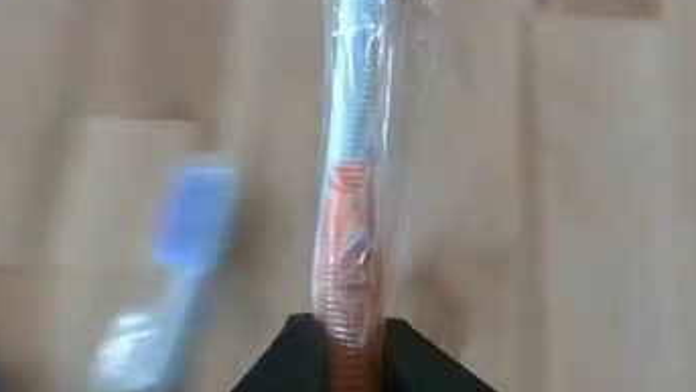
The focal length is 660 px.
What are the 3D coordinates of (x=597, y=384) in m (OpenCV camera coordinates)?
(0.066, 0.051, 0.178)

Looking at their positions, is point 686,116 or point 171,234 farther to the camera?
point 686,116

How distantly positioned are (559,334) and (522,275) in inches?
0.73

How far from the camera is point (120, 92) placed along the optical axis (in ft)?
0.659

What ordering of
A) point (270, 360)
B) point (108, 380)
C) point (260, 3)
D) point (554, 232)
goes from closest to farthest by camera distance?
point (270, 360)
point (108, 380)
point (554, 232)
point (260, 3)

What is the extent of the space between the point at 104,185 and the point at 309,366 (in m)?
0.129

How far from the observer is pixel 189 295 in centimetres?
17.5

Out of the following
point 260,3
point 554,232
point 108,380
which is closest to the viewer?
point 108,380

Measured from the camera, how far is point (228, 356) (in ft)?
0.578

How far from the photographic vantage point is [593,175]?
0.198m

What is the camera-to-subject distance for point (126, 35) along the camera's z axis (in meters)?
0.207

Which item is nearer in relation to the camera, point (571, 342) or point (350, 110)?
point (350, 110)

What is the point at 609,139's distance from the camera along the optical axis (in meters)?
0.202

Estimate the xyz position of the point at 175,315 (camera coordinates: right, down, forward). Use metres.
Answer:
(-0.047, 0.032, 0.173)

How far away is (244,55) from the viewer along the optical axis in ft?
0.677

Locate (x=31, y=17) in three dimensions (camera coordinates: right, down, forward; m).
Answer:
(-0.103, -0.058, 0.208)

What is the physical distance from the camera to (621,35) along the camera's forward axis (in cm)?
21.3

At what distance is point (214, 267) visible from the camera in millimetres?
180

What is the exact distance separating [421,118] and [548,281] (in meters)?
0.060

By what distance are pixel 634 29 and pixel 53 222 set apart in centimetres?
18.5

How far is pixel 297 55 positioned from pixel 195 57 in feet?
0.104

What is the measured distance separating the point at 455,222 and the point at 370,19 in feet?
0.319

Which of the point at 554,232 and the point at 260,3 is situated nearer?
the point at 554,232
